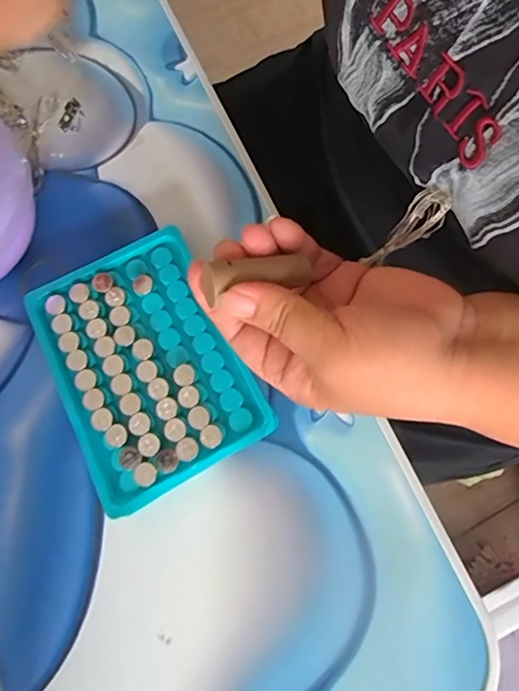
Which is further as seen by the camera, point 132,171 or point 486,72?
point 132,171

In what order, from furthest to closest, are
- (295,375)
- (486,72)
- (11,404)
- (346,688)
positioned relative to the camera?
(11,404)
(346,688)
(295,375)
(486,72)

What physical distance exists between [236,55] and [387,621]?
991mm

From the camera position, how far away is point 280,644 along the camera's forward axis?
0.274 m

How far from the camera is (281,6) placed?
0.922 metres

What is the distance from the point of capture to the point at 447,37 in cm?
18.8

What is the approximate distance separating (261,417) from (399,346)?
10.0 cm

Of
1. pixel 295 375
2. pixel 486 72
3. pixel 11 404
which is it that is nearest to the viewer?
pixel 486 72

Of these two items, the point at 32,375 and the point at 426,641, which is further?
the point at 32,375

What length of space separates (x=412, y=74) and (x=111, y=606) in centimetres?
29.6

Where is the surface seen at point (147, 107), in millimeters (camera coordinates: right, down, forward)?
(-77, -164, 337)

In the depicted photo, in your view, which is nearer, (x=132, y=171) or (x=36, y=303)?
(x=36, y=303)

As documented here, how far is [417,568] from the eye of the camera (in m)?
0.280

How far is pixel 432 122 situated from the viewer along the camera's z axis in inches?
8.19

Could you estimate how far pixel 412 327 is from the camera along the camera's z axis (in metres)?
0.210

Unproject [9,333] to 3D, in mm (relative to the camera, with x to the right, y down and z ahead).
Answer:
(-147, -9, 314)

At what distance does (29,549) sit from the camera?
294mm

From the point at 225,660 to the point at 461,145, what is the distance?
0.872 ft

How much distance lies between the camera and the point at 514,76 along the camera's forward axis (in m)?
0.173

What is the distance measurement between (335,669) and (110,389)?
0.584 ft

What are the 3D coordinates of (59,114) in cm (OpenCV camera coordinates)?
(-13.1, -15.2, 32.5)

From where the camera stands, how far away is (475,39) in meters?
0.181

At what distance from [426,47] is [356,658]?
11.27 inches
